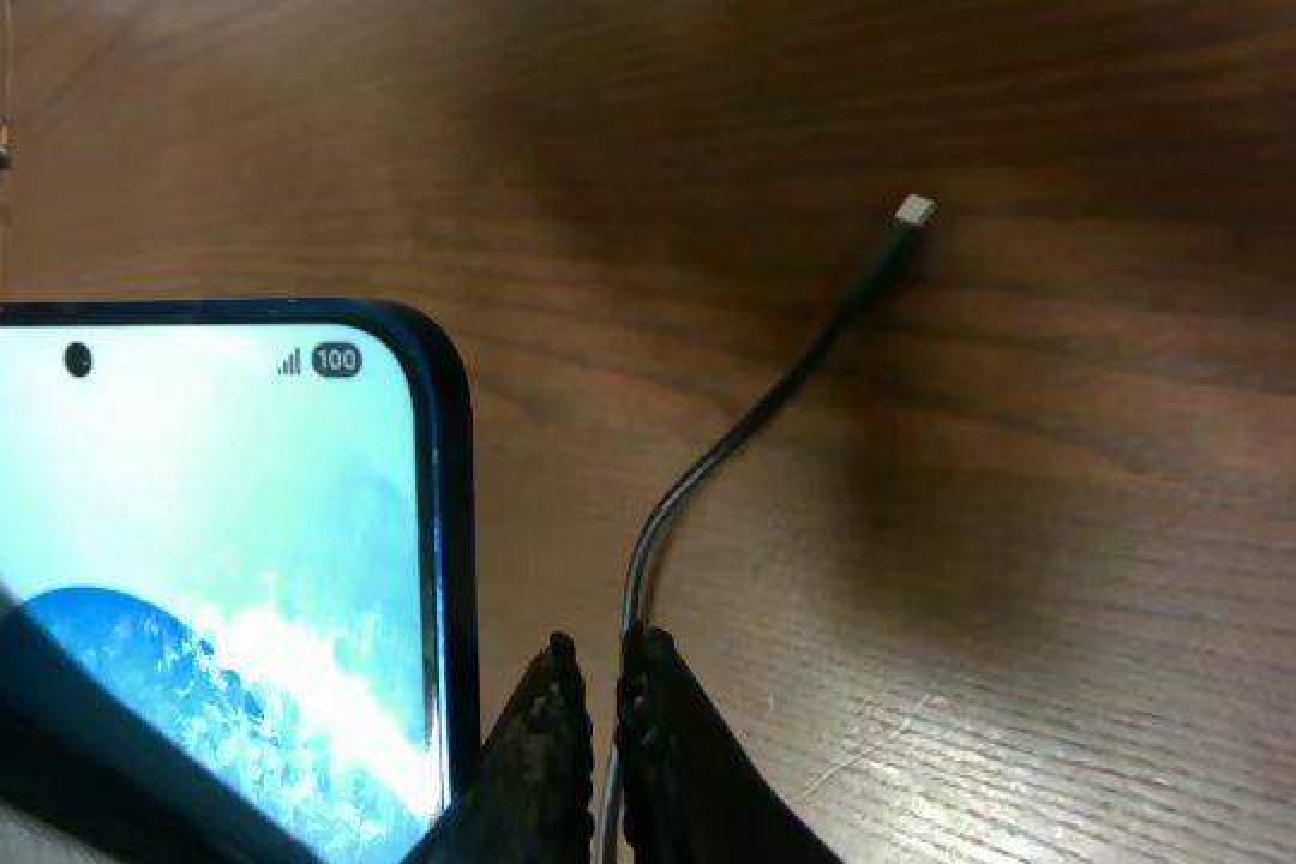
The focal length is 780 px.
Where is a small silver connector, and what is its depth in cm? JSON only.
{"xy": [915, 212], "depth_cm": 18.7}
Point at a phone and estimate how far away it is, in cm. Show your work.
Location: (157, 495)
Endpoints: (146, 306), (155, 793)
Span in pixels = √((155 − 146)² + (793 − 306)²) = 487 px
Physical span ≈ 5.1 cm
Distance = focal length × physical span ÷ span in pixels = 780 × 5.1 ÷ 487 = 8.2 cm
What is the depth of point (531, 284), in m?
0.275
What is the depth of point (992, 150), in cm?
17.9
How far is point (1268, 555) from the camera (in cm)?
14.8
